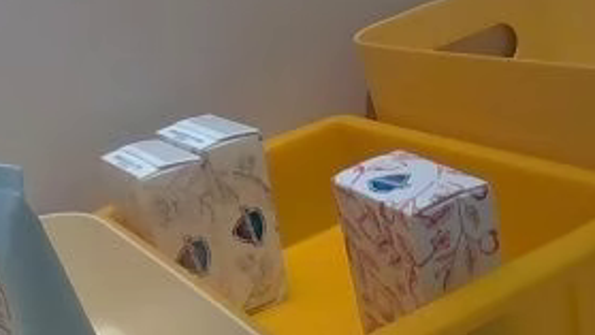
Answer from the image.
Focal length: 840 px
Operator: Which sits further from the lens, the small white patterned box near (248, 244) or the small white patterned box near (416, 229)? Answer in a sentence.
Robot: Of the small white patterned box near (416, 229) and the small white patterned box near (248, 244), the more distant from the viewpoint is the small white patterned box near (248, 244).
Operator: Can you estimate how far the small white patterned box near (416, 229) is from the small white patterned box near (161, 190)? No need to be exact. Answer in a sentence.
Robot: Measured point to point, the small white patterned box near (161, 190) and the small white patterned box near (416, 229) are 16 cm apart.
